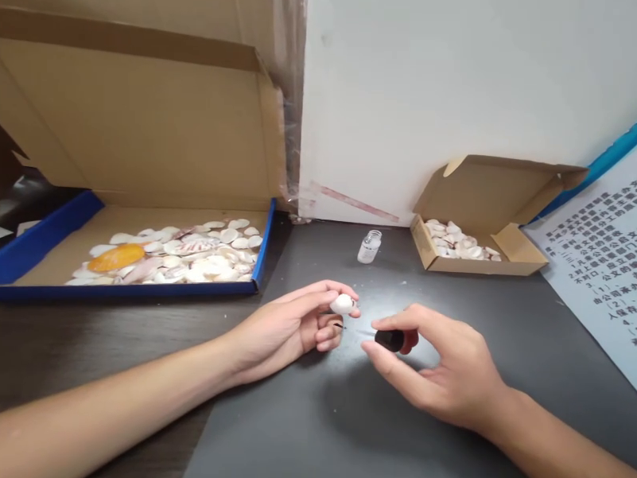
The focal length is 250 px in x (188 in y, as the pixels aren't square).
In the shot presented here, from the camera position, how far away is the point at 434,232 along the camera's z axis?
1.218ft

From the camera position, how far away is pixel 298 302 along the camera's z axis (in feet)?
0.727

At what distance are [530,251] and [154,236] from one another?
0.549 metres

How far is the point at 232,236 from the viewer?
0.376 meters

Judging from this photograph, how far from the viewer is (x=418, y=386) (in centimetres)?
15.4

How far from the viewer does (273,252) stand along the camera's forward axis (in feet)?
1.208

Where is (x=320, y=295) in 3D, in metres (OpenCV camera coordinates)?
(0.002, 0.069, 0.229)

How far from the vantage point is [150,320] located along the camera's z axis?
0.927ft

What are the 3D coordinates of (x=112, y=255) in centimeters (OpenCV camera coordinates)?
(-23.7, 2.6, 32.7)

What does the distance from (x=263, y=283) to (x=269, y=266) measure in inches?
1.27

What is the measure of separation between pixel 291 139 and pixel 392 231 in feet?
0.795

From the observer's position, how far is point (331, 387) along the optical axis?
0.740ft

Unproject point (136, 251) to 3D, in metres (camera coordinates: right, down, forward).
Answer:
(-0.216, 0.021, 0.334)

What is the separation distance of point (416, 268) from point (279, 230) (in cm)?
22.8

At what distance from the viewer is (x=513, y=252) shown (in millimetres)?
373

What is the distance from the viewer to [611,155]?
0.922ft

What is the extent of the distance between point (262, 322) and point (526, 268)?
0.381 metres

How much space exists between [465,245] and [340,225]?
0.675 ft
